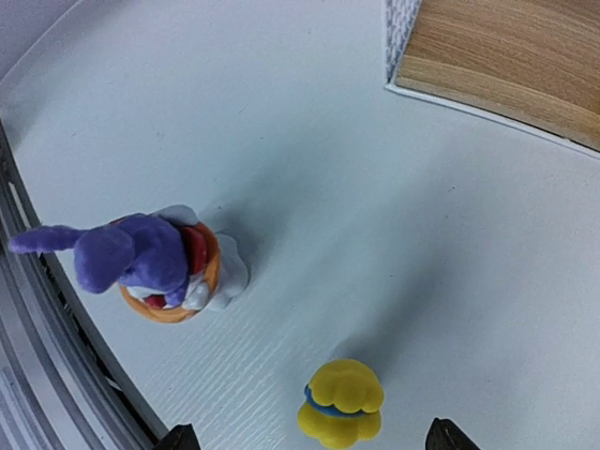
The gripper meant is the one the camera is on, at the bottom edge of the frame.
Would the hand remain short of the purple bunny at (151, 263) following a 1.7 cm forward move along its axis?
Yes

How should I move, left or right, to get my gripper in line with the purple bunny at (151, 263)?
Should be left.

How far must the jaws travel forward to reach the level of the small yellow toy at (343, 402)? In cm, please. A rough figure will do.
2 cm ahead.

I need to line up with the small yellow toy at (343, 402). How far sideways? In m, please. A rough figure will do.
0.01 m to the right.

